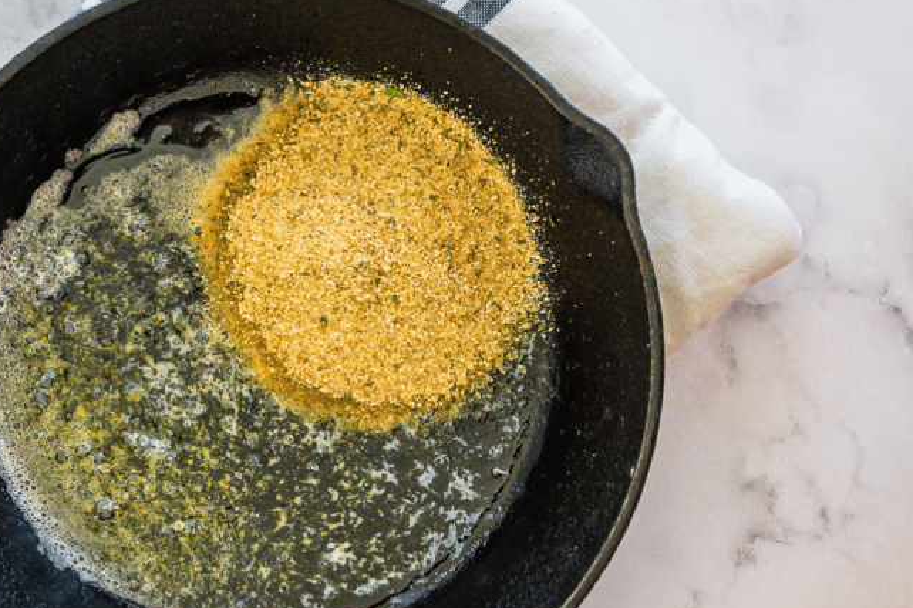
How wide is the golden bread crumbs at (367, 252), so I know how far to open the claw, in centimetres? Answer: Around 11.3 cm.
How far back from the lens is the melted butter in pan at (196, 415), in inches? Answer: Around 19.3 in.
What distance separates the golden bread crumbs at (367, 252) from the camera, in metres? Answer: Around 0.482 m.
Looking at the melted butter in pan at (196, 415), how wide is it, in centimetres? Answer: Around 19.1 cm.
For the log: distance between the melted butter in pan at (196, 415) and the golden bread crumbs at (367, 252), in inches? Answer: Around 3.3 in.
